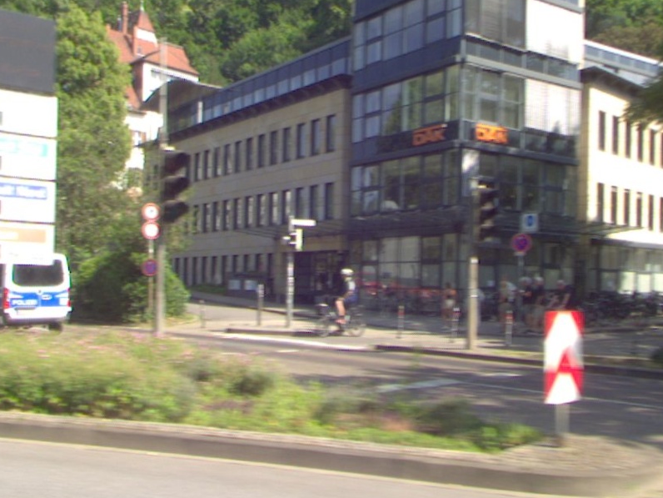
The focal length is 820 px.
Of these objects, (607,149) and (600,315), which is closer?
(600,315)

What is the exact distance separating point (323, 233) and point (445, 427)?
33720mm

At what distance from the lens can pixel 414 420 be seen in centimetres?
852

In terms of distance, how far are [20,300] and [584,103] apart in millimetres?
27792

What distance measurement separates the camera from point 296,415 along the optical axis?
7.88m

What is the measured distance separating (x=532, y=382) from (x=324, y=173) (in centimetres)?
2940

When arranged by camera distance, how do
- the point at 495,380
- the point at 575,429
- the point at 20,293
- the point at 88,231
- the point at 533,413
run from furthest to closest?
the point at 88,231, the point at 20,293, the point at 495,380, the point at 533,413, the point at 575,429

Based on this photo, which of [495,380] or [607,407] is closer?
[607,407]

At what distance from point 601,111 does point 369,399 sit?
34.3 meters

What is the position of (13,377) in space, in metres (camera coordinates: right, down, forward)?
(-3.43, 1.33, 8.66)

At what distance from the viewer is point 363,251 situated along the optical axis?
3839 cm

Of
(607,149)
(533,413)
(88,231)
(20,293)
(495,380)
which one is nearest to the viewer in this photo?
(533,413)

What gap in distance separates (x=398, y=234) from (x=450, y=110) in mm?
6348

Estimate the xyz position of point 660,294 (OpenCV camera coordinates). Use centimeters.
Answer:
(1537, 210, 3888)

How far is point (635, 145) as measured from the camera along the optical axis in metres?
42.4

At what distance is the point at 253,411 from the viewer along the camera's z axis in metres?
8.90

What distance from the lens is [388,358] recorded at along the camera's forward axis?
1748 centimetres

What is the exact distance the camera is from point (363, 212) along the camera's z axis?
3841 cm

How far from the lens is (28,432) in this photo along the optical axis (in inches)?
310

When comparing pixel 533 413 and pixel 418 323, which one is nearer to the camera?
pixel 533 413

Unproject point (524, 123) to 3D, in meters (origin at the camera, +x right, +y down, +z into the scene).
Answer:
(9.14, -5.70, 39.50)

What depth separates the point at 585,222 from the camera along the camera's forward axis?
38.9 m

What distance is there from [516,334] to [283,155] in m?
22.6
